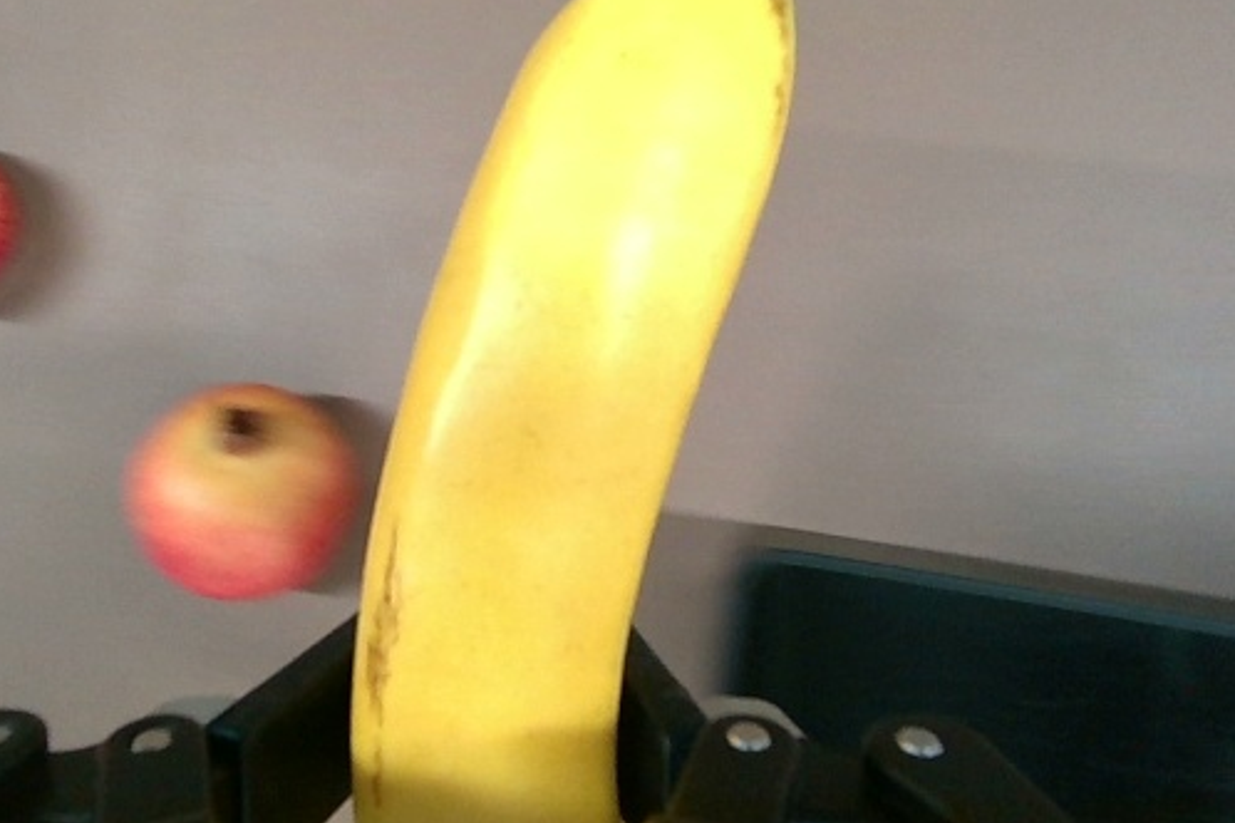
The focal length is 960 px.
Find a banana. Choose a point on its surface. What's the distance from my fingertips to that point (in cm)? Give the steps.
Where the fingertips would meet: pixel (488, 681), depth ~ 16.4 cm
Banana: pixel (621, 184), depth ~ 10.5 cm
Forward = object depth - fingertip depth = 10.5 - 16.4 = -5.9 cm
Right of the fingertips ~ 1.8 cm
Down from the fingertips ~ -7.7 cm
Distance = sqrt(forward**2 + right**2 + down**2) = sqrt((-5.9)**2 + 1.8**2 + (-7.7)**2) = 9.9 cm
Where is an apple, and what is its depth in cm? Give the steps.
Location: (239, 492)
Edges: (241, 385), (241, 598)
Apparent span = 598 - 385 = 213 px
Actual span ~ 7.4 cm
Depth = focal length * actual span / apparent span = 960 * 7.4 / 213 = 33.4 cm
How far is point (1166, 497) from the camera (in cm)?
34.4
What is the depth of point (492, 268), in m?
0.107
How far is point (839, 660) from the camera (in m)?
0.357
